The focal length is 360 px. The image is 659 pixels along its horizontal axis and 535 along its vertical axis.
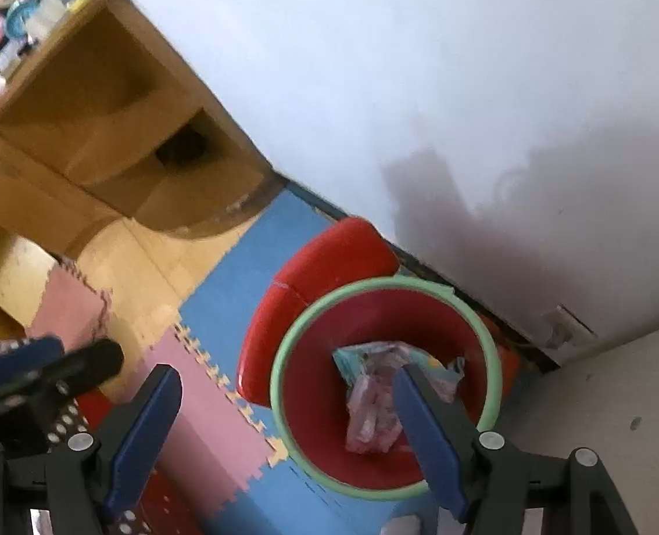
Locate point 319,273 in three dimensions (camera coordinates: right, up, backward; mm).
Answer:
(-12, -7, -448)

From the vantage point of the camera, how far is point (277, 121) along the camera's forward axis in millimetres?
623

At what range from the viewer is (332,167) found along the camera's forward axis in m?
0.654

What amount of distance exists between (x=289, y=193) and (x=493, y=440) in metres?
1.045

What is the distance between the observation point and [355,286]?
40.9 cm

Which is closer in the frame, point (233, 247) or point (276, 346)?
point (276, 346)

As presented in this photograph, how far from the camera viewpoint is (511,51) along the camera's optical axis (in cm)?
18.6

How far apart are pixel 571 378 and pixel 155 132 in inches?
38.08

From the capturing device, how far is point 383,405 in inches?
18.56

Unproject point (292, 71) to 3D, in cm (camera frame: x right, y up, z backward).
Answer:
(-4.2, 25.6, -41.6)

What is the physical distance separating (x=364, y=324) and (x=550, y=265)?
253 mm

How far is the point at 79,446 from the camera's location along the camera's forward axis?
6.1 centimetres

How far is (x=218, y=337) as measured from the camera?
98.2 centimetres

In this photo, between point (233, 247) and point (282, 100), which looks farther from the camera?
point (233, 247)

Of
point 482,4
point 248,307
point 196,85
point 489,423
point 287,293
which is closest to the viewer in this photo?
point 482,4

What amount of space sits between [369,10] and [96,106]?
0.920m

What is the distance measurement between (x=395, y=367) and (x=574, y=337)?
0.287m

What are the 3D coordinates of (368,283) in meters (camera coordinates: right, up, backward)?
(0.044, -0.018, -0.407)

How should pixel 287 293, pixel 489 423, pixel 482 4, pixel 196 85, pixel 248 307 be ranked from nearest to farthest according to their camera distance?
pixel 482 4 < pixel 489 423 < pixel 287 293 < pixel 196 85 < pixel 248 307

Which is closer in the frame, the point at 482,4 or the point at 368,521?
the point at 482,4

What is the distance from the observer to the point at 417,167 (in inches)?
17.17

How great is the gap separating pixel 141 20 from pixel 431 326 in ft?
2.346

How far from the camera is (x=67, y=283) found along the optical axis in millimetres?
1309
